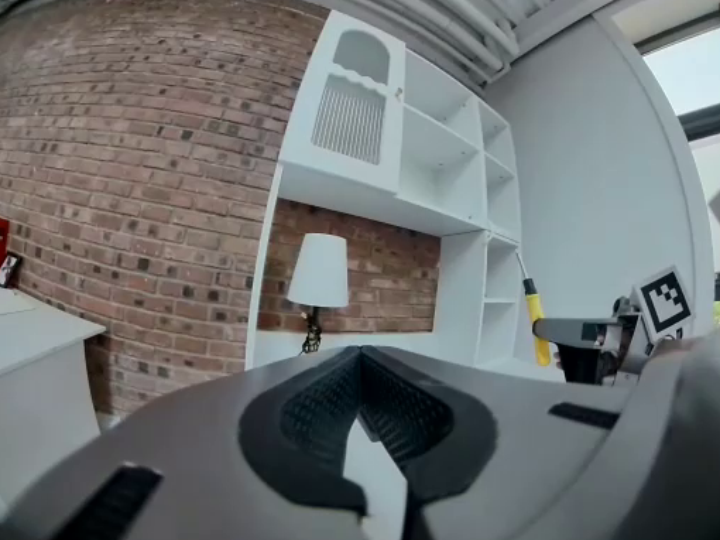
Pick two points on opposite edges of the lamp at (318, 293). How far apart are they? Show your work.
Actual span ~ 14.5 cm
Endpoints: (288, 293), (348, 293)
Apparent span = 348 - 288 = 60 px
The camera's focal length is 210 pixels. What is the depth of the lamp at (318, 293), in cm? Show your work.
Depth = focal length * actual span / apparent span = 210 * 14.5 / 60 = 50.8 cm
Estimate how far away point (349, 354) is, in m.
0.098
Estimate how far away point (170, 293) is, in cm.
54.9
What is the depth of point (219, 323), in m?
0.607
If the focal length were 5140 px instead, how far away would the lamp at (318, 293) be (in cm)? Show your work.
Depth = focal length * actual span / apparent span = 5140 * 14.5 / 60 = 1242.2 cm
